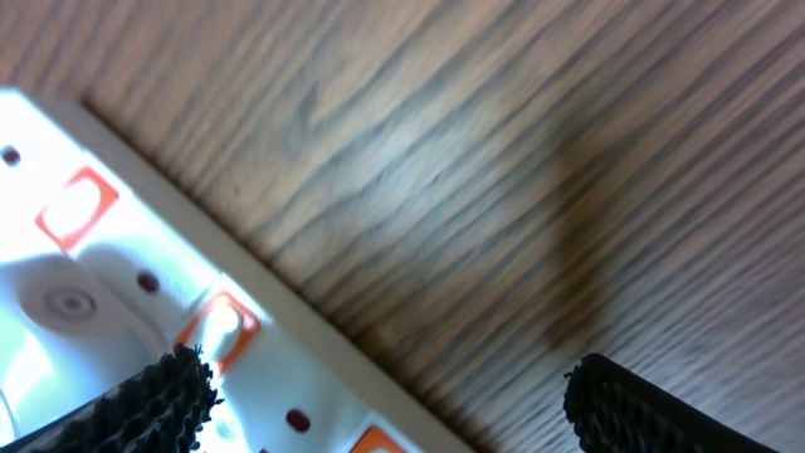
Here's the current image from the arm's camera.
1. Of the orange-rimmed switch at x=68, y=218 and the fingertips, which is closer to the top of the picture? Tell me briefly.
The orange-rimmed switch at x=68, y=218 is closer to the top edge than the fingertips.
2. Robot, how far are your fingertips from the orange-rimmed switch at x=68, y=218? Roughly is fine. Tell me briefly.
10 cm away.
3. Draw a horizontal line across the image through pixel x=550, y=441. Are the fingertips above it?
Yes.
